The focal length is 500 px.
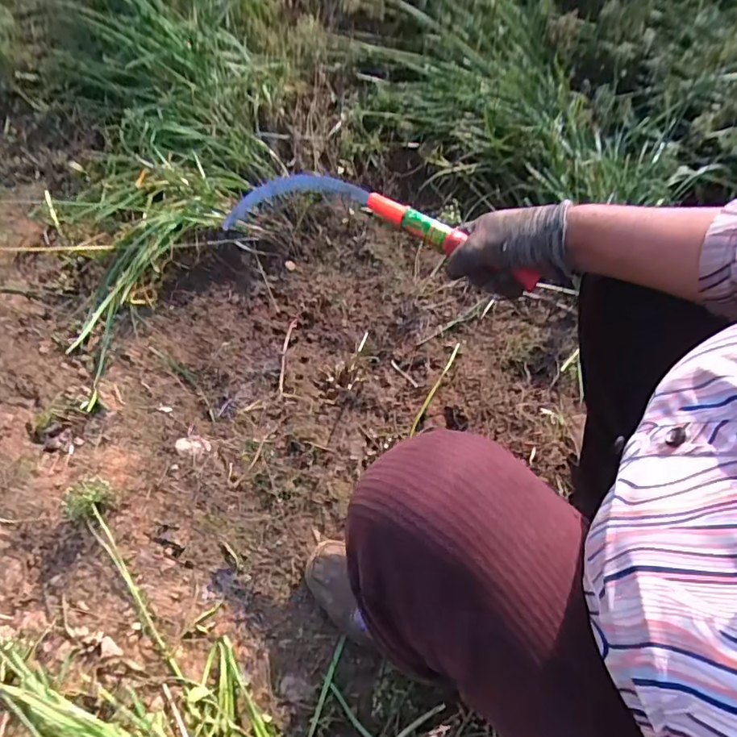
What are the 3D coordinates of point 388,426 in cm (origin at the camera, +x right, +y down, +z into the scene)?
(3.2, 9.4, 82.5)

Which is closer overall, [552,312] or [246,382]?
[246,382]

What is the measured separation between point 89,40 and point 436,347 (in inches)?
51.09

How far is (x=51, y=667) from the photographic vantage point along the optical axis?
65.3cm

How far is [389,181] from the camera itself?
115.9cm

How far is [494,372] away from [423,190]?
1.486 feet

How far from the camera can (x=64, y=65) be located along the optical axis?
1267 mm

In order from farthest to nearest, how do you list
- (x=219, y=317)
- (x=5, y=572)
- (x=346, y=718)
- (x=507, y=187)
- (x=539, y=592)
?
1. (x=507, y=187)
2. (x=219, y=317)
3. (x=5, y=572)
4. (x=346, y=718)
5. (x=539, y=592)

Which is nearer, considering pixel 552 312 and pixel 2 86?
pixel 552 312

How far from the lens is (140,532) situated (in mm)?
715

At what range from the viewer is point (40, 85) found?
1354mm

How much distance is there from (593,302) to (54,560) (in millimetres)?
789

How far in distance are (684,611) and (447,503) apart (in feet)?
0.392

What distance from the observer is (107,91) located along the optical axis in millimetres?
1213

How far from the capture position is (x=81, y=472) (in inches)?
30.24

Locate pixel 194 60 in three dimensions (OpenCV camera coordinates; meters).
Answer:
(-0.408, -0.725, 1.186)

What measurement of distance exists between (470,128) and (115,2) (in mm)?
985

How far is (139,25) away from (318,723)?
152.8 cm

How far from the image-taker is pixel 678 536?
0.803 feet

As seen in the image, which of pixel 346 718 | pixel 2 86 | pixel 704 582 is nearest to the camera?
pixel 704 582

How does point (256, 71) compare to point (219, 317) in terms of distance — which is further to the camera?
point (256, 71)

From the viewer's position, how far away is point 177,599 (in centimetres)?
67.7

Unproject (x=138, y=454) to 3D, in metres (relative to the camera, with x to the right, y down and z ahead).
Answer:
(-0.354, 0.132, 0.776)
